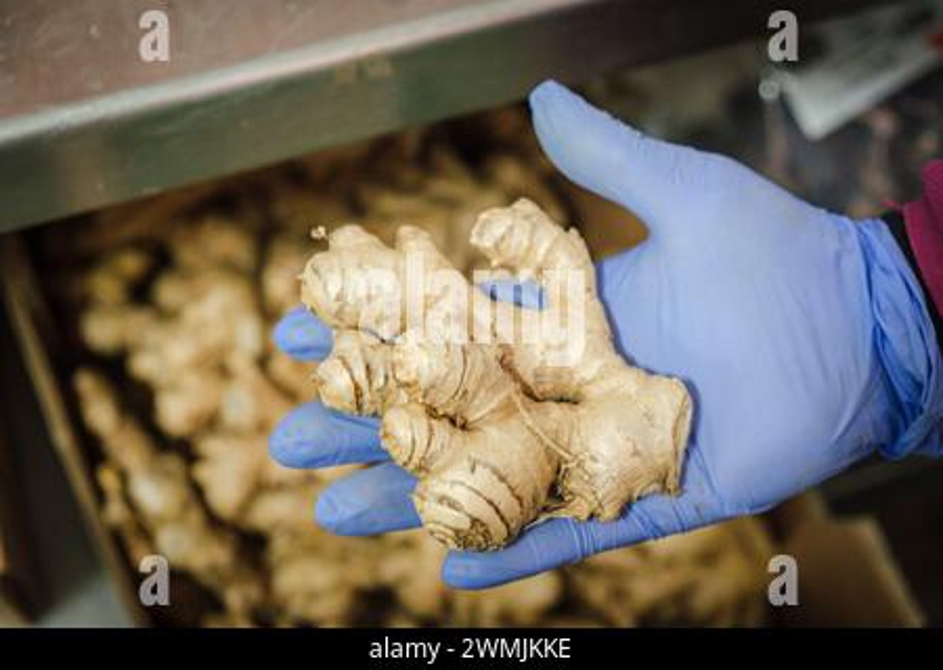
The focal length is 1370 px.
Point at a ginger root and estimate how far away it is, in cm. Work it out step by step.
Pixel: (495, 380)
Endpoints: (319, 254), (675, 488)
Size in pixels = √((675 − 319)² + (488 − 254)²) = 426 px
True size ≈ 12.8 cm
Depth = focal length × true size / size in pixels = 1370 × 12.8 / 426 = 41.2 cm
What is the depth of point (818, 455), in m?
0.448
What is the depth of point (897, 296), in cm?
45.4
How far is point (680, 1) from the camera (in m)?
0.458
